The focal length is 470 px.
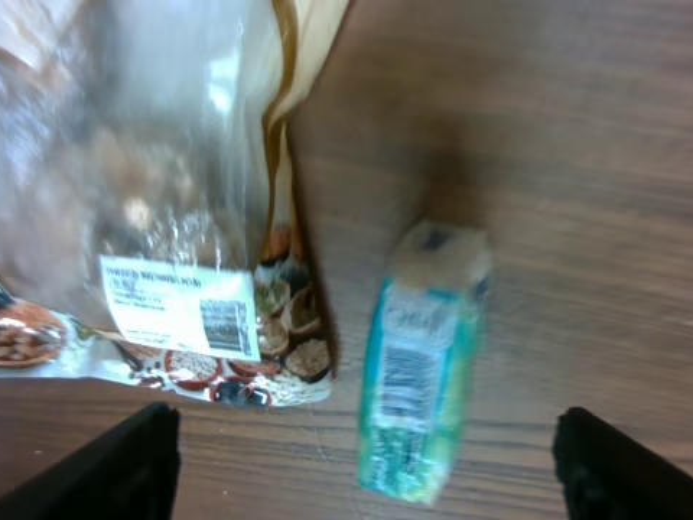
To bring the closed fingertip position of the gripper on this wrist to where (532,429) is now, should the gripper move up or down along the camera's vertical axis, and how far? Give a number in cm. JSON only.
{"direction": "down", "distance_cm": 3.2}

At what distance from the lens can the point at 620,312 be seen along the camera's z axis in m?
0.155

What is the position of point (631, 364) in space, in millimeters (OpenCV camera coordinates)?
(102, 38, 160)

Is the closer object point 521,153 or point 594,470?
point 594,470

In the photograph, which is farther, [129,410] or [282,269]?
[129,410]

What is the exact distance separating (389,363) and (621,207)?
0.091 metres

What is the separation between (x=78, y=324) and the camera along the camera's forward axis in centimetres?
17.5

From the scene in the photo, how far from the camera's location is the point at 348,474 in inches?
8.25

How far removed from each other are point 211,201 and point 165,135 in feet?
0.081

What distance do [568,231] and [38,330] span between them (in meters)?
0.194

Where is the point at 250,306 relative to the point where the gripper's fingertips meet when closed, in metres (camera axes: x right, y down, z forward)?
(-0.038, -0.019, 0.061)

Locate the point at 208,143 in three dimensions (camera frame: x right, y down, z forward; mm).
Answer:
(-42, -35, 146)

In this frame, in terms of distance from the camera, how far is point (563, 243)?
152mm

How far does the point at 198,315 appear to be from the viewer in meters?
0.159

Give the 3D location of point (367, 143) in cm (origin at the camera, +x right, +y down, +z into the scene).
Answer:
(0.7, -3.9, 15.7)

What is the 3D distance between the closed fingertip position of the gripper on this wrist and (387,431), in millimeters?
43

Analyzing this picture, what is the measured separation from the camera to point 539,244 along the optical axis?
0.506 feet

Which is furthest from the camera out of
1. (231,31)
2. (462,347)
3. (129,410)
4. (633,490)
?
(129,410)

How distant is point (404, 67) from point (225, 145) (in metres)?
0.061

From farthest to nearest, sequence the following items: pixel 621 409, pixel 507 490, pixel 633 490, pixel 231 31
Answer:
1. pixel 507 490
2. pixel 621 409
3. pixel 231 31
4. pixel 633 490

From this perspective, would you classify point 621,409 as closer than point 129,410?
Yes

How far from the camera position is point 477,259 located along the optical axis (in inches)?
5.28

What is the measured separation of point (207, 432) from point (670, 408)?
0.637 ft

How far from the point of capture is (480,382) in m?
0.178

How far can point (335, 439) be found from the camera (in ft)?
0.671

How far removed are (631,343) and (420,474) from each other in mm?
88

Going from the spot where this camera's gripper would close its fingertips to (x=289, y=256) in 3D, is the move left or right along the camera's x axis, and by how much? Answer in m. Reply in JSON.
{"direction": "left", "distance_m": 0.026}
